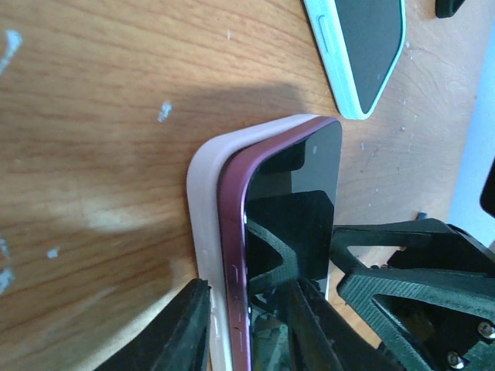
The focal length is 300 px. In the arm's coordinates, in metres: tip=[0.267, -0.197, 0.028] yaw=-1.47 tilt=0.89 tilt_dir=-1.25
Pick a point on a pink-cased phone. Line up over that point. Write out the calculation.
Pink-cased phone: at (240, 170)
Going straight down, the gripper lands at: (249, 297)
Offset right in the image ≈ -0.006 m
Offset up in the image ≈ 0.042 m
Image right, in the arm's axes = (cos(yaw), sin(yaw)) = (cos(-1.47), sin(-1.47)) = (0.101, -0.995)
Image up, in the arm's axes = (-sin(yaw), cos(yaw)) = (0.995, 0.101)
Move = offset right × image right + offset up × image up = -0.006 × (0.101, -0.995) + 0.042 × (0.995, 0.101) = (0.041, 0.010) m
Goal = tip + move = (0.267, -0.197) + (0.041, 0.010) = (0.308, -0.187) m
Length of the move = √(0.041² + 0.010²) = 0.042 m
Lined up already (within 0.02 m)? 0.042 ≥ 0.02, so no
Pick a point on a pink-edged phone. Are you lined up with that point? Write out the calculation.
Pink-edged phone: at (277, 185)
Going straight down, the gripper lands at: (249, 297)
Offset right in the image ≈ 0.008 m
Offset up in the image ≈ 0.035 m
Image right, in the arm's axes = (cos(yaw), sin(yaw)) = (cos(-1.47), sin(-1.47)) = (0.101, -0.995)
Image up, in the arm's axes = (-sin(yaw), cos(yaw)) = (0.995, 0.101)
Move = offset right × image right + offset up × image up = 0.008 × (0.101, -0.995) + 0.035 × (0.995, 0.101) = (0.036, -0.004) m
Goal = tip + move = (0.267, -0.197) + (0.036, -0.004) = (0.303, -0.201) m
Length of the move = √(0.036² + (-0.004)²) = 0.036 m
Lined up (within 0.02 m)? 0.036 ≥ 0.02, so no
